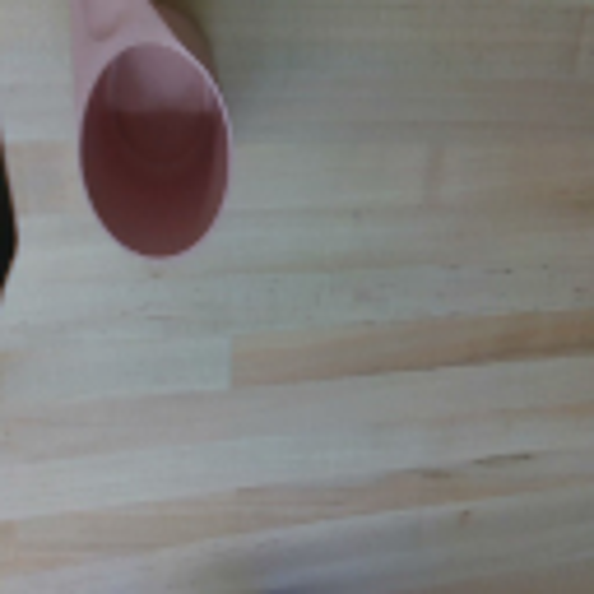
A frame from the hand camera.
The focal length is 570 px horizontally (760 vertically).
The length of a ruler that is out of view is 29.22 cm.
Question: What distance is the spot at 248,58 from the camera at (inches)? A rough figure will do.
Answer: around 15 inches

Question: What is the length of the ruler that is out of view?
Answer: 29.22 cm

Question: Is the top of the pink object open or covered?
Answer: The top of the pink object is open.

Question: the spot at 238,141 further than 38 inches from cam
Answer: no

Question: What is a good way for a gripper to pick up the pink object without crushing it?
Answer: Grip its side wall gently

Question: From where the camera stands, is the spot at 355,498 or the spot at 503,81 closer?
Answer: the spot at 503,81

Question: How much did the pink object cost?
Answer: Can't tell from the photo

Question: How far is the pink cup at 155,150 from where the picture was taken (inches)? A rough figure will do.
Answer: around 15 inches

